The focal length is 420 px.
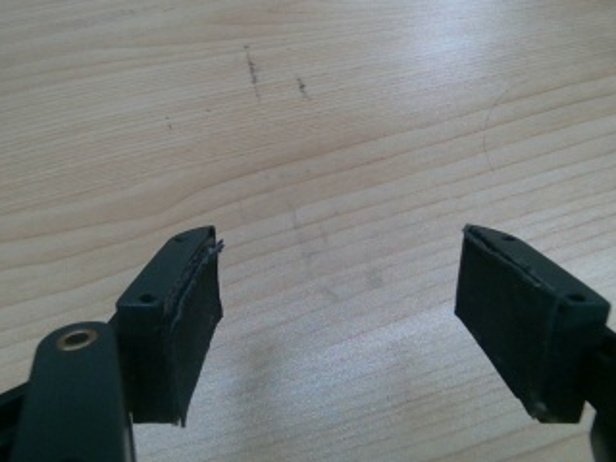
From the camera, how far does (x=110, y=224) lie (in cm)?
15.9

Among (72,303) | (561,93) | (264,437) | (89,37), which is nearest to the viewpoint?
(264,437)

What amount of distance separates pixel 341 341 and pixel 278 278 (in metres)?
0.03

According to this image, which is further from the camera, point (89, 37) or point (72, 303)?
point (89, 37)

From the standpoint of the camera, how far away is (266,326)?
139mm

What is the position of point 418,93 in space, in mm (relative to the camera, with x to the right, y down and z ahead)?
(50, -62, 190)

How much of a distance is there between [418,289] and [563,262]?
5.2 cm

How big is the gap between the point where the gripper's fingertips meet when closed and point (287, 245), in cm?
4.3

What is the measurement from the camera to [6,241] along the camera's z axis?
15.7 cm

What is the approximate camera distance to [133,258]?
5.99 inches

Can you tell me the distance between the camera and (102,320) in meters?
0.14

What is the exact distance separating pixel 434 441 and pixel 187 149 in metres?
0.14

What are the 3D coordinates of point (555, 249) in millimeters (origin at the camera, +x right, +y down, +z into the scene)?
(88, 7, 150)

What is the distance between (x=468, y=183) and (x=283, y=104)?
0.283 ft

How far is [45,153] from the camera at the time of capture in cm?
17.8

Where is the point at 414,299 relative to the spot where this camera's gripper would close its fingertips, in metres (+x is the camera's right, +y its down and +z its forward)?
(0.029, 0.017, 0.030)

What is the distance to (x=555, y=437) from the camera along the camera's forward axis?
0.398 feet

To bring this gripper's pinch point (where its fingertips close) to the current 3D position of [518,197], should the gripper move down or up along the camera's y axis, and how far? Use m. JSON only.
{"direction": "up", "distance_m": 0.019}

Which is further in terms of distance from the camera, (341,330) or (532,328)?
(341,330)

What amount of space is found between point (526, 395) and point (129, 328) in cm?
7.2

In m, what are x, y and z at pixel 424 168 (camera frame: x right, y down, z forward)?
(0.047, -0.025, 0.169)

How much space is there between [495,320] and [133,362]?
7.1 cm

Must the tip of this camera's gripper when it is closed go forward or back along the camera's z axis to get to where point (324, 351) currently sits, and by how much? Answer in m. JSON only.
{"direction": "forward", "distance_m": 0.022}

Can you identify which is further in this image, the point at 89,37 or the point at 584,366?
the point at 89,37

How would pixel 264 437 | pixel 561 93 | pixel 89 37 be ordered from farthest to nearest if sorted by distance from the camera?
pixel 89 37 → pixel 561 93 → pixel 264 437

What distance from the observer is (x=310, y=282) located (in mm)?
146

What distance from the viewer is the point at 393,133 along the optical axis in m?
0.18
